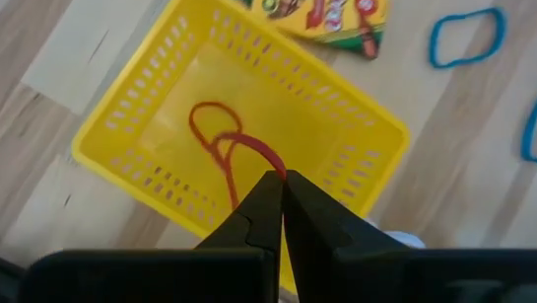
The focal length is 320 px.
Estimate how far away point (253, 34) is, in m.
0.18
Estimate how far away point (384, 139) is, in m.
0.19
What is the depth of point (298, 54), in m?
0.17
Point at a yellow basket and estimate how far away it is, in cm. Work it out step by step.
Location: (134, 106)
Endpoints: (184, 227), (307, 52)
Span in pixels = √((307 - 184)² + (227 - 52)²) = 214 px
Actual span ≈ 11.3 cm
Distance = focal length × actual span / span in pixels = 320 × 11.3 / 214 = 16.9 cm
